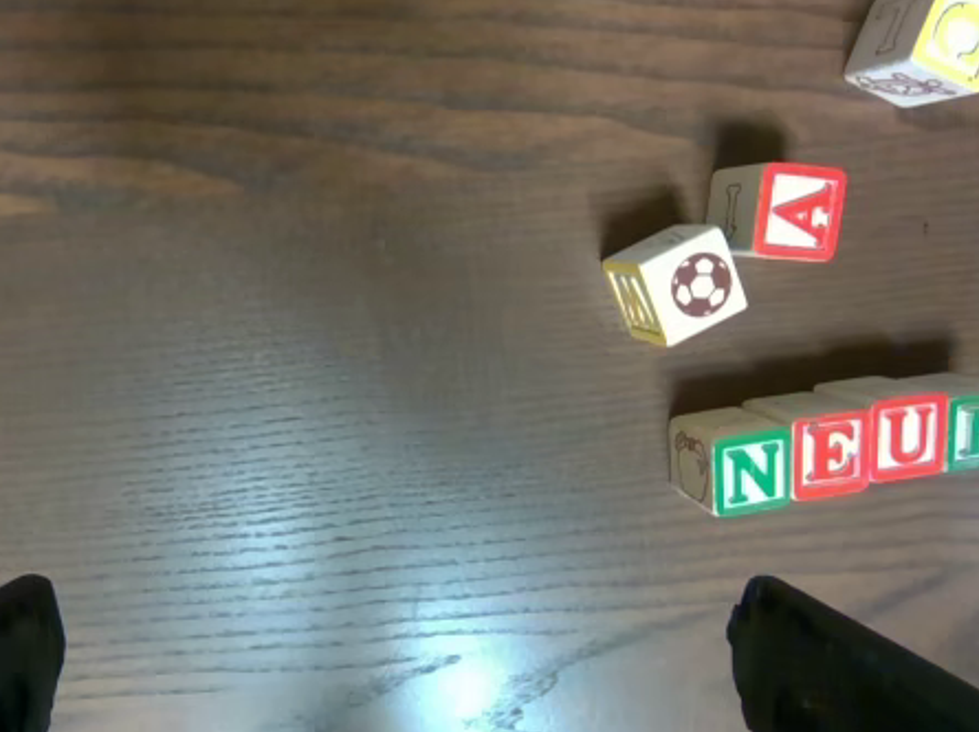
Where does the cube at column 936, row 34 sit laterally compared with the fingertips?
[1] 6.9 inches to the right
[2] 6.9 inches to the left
1

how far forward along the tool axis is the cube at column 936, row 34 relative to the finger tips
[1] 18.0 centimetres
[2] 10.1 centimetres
1

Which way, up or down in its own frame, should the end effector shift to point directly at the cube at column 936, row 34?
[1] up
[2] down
1

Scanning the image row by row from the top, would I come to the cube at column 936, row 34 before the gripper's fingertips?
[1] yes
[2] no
1

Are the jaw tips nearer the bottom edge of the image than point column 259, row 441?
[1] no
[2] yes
2

